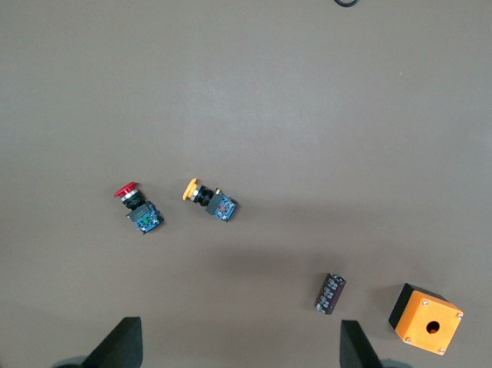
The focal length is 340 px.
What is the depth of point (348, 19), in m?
0.505
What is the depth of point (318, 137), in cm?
53.1
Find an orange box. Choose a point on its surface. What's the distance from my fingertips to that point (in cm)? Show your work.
Where the fingertips would meet: at (244, 328), depth ≈ 16.4 cm
Orange box: at (426, 320), depth ≈ 51.7 cm
Ahead = object depth − fingertip depth = 51.7 − 16.4 = 35.3 cm
Right of the fingertips ≈ 25.7 cm
Down from the fingertips ≈ 11.8 cm
Total distance = √(ahead² + right² + down²) = √(35.3² + 25.7² + 11.8²) = 45.2 cm
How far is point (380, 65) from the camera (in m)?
0.516
